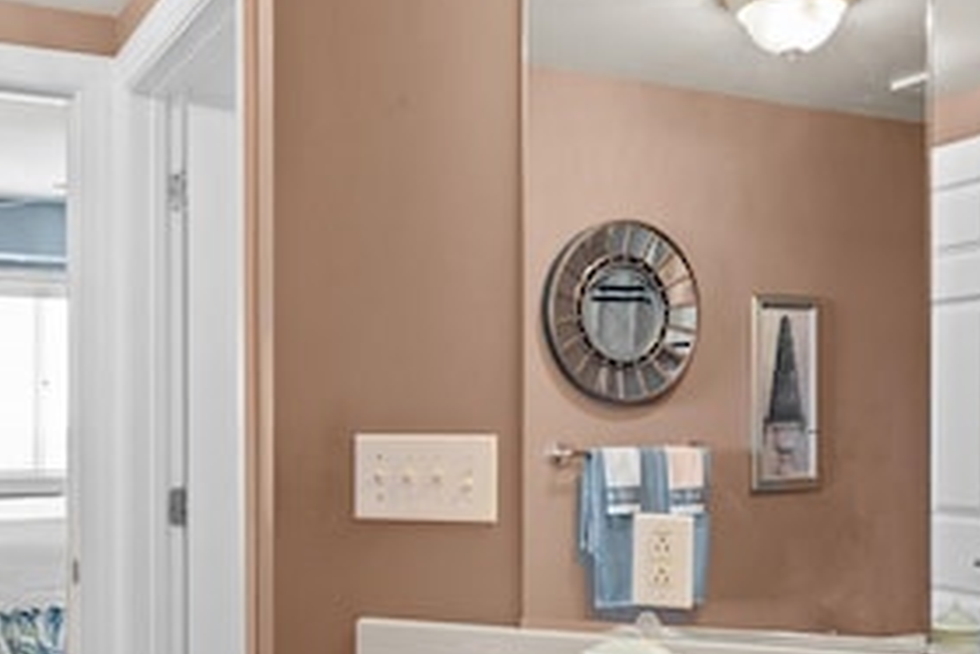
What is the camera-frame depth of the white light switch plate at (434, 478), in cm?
193.3
